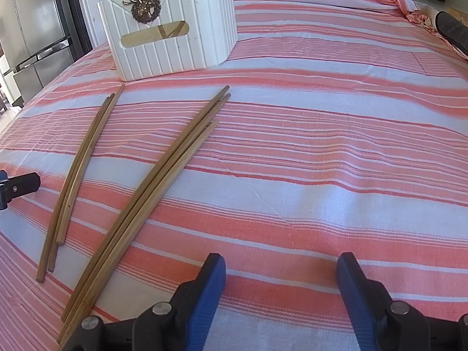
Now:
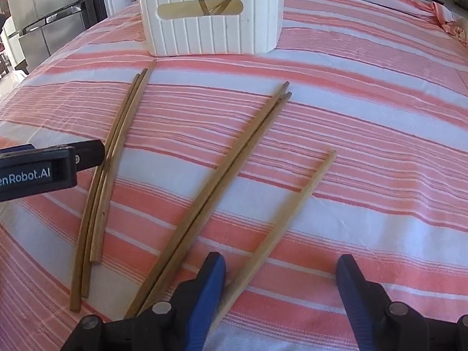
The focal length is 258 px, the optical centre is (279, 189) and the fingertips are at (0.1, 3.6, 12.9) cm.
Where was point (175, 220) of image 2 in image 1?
[120, 206]
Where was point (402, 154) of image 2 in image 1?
[329, 131]
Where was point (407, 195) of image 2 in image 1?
[329, 166]
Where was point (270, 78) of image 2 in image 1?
[215, 85]
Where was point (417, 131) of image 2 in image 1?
[350, 109]
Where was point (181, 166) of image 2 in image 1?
[131, 165]
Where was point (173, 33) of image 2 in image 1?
[136, 59]
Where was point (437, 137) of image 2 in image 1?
[373, 112]
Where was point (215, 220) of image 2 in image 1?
[149, 202]
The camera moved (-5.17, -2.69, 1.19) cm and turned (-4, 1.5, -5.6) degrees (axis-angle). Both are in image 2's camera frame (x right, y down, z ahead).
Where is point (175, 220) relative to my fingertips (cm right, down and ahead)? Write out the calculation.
In image 1: (120, 206)
Lens distortion: too large to triangulate
Depth: about 13.3 cm
Right of the camera: about -5.8 cm
Down from the camera: about 1.7 cm
From the fingertips = (right, down, depth) - fingertips = (-5.8, 1.7, 13.3) - (0.1, 3.6, 12.9) = (-5.9, -1.9, 0.4) cm
Between the fingers? no
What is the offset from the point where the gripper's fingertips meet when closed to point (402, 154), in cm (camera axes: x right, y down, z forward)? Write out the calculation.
In image 1: (329, 131)
Lens distortion: too large to triangulate
Depth: about 17.1 cm
Right of the camera: about 8.9 cm
Down from the camera: about -2.5 cm
From the fingertips = (right, down, depth) - fingertips = (8.9, -2.5, 17.1) - (0.1, 3.6, 12.9) = (8.8, -6.1, 4.2) cm
Between the fingers? no
